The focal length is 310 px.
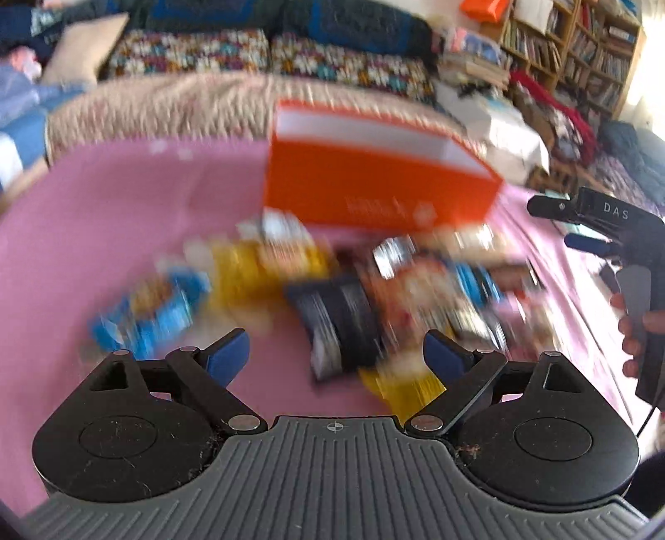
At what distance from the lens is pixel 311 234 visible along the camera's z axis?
34.6 cm

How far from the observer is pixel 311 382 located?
0.215 meters

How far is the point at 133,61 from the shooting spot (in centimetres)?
84.0

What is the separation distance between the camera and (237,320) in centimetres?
24.1

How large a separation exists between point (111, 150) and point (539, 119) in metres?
1.754

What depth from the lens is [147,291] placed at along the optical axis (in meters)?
0.208

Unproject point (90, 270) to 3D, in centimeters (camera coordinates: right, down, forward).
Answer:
(-24.4, 0.9, 23.2)

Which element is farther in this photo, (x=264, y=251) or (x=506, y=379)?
(x=264, y=251)

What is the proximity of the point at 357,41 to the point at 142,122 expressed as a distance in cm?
110.1

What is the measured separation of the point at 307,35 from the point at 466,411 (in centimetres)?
158.8

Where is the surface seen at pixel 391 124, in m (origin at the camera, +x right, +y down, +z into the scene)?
(0.081, -0.213, 0.447)

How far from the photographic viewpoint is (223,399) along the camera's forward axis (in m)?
0.069

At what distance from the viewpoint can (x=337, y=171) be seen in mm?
310

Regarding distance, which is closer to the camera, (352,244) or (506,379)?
(506,379)

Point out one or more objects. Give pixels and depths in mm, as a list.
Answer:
- orange box [374,187]: 329 mm
- pink cloth [104,216]: 291 mm

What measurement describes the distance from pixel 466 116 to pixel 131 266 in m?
1.220

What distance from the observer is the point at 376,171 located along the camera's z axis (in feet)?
1.036

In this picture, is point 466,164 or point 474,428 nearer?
point 474,428
